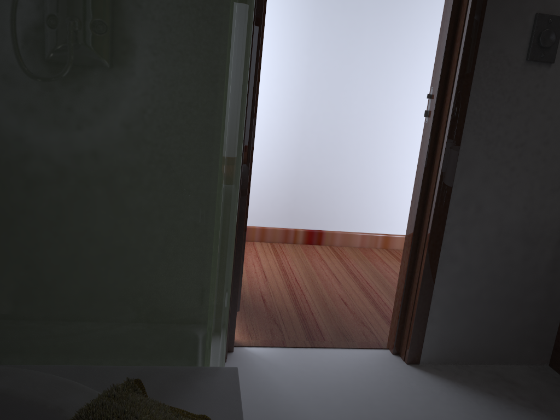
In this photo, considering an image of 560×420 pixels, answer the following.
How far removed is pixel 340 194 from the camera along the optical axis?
3.47 meters

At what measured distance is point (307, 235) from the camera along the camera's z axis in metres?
3.48

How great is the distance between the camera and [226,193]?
979 mm

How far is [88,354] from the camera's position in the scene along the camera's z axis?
40.1 inches

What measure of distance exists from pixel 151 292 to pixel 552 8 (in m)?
1.70

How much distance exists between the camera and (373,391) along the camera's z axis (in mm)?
1807

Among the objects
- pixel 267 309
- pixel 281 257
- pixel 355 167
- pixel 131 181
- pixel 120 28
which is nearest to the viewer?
pixel 120 28

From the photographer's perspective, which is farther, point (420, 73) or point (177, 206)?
point (420, 73)

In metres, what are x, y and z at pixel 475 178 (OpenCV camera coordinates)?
(0.75, -0.12, 1.86)

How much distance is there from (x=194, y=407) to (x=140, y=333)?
0.68 feet

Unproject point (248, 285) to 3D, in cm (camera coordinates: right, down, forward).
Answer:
(-18, 41, 267)

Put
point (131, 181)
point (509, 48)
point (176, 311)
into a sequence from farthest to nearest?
point (509, 48) > point (176, 311) > point (131, 181)

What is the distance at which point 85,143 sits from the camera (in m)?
0.92

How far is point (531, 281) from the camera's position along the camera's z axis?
2013mm

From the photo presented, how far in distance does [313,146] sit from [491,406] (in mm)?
2027

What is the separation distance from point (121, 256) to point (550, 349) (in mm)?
1947

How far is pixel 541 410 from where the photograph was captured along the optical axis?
1.80m

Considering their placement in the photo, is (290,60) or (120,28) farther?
(290,60)

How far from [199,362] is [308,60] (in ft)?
8.36

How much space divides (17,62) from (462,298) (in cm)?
177

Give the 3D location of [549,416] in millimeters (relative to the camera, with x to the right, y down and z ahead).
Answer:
(982, 753, 1765)

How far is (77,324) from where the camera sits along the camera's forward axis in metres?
1.00

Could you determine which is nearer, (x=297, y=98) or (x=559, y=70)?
(x=559, y=70)
